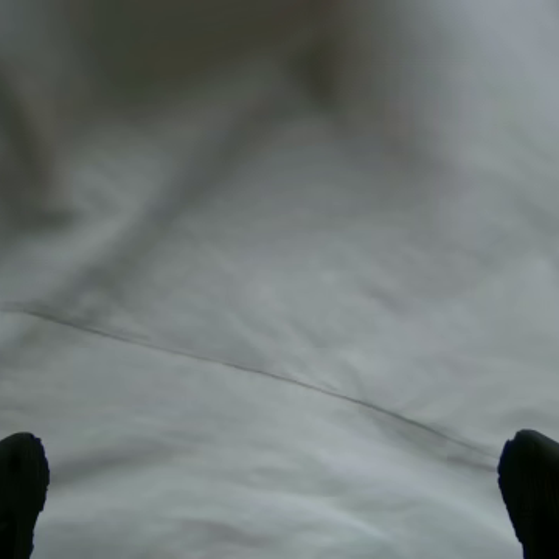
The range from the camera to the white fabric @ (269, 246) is 17.1 cm.
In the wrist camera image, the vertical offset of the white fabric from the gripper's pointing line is 0.8 cm up.
